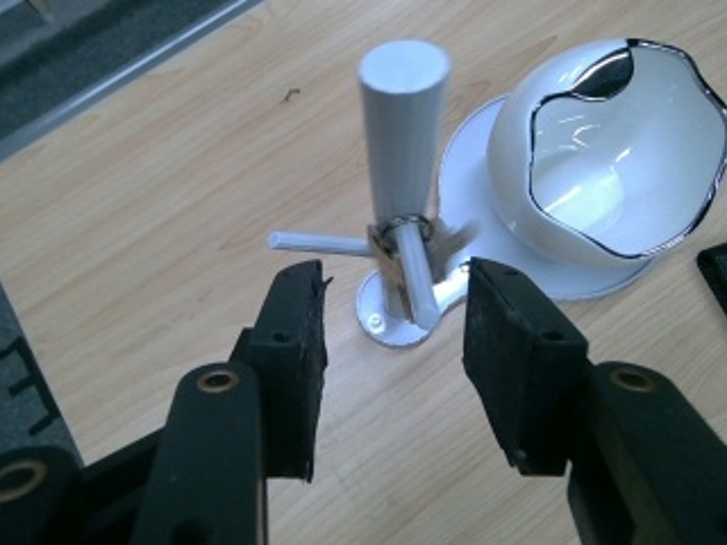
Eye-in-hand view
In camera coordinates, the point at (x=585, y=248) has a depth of 0.28 m.
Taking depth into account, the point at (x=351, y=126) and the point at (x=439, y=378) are 0.21 m apart.
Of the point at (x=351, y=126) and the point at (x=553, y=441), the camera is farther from the point at (x=351, y=126).
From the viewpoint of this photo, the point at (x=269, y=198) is 0.38 m away.
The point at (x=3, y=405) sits 0.95 m from the camera.
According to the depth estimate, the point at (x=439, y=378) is 0.34 m from the camera.
